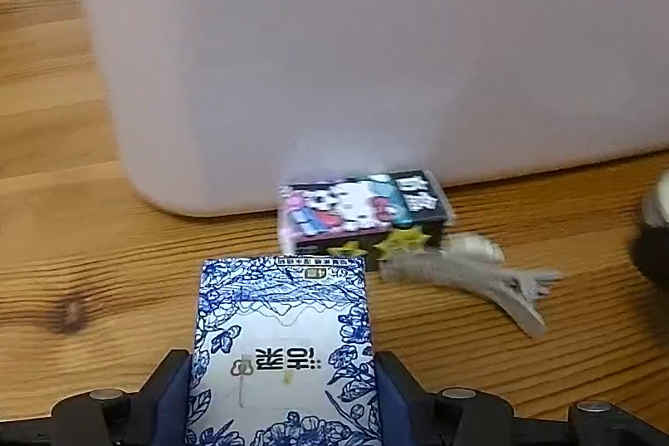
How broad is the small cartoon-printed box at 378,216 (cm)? ~2.9cm.
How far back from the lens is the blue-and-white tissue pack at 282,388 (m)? ~0.137m.
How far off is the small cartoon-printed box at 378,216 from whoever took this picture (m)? ~0.188m.
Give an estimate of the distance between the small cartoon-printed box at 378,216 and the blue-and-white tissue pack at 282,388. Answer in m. ~0.071m.
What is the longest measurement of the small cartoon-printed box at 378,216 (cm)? ~5.5cm.
